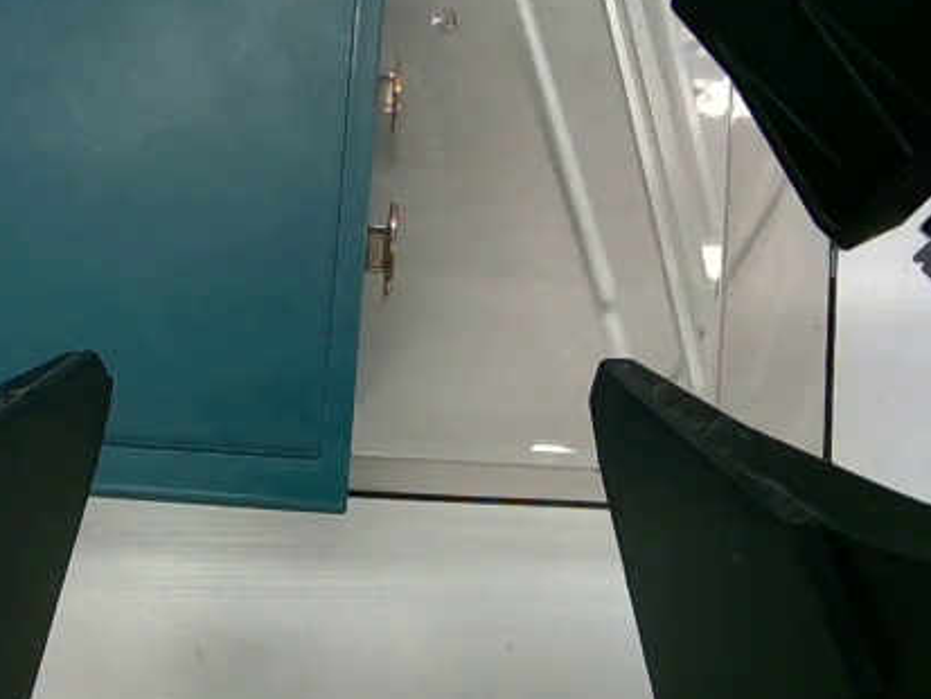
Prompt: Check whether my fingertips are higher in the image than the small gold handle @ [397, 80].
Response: no

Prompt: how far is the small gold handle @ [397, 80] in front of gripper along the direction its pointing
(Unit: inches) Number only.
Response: 11.9

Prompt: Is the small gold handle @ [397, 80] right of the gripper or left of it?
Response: right

